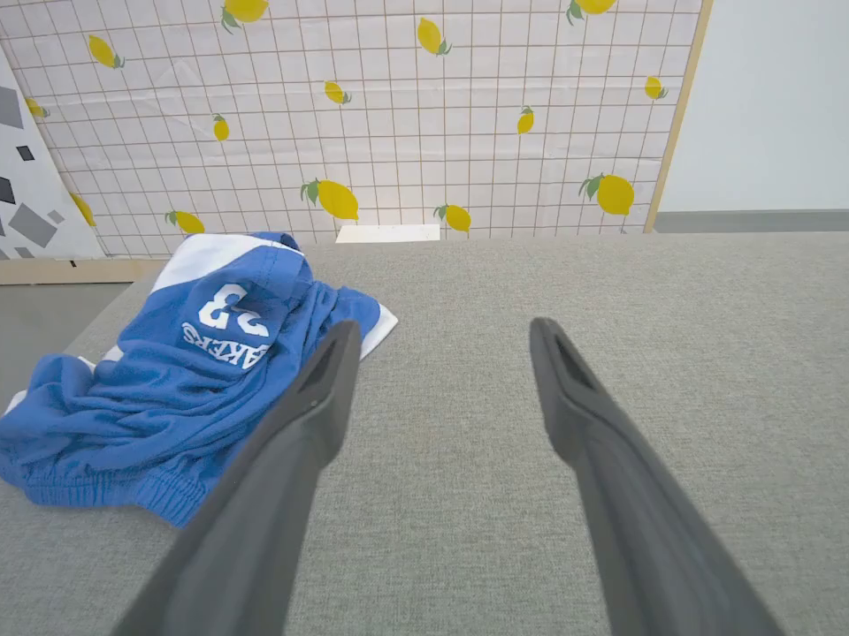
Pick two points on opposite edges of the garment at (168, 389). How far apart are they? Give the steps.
Physical size ≈ 17.8 cm
Edges: (47, 503), (306, 262)
Size in pixels = √((306 − 47)² + (503 − 262)²) = 354 px
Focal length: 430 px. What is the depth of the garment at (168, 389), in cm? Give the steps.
Distance from the camera = focal length × physical size / size in pixels = 430 × 17.8 / 354 = 21.6 cm
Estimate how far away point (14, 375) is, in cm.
82.5
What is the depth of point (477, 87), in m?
0.78
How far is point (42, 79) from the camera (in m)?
0.77
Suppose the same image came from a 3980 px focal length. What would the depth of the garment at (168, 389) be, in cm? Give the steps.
Distance from the camera = focal length × physical size / size in pixels = 3980 × 17.8 / 354 = 200.1 cm
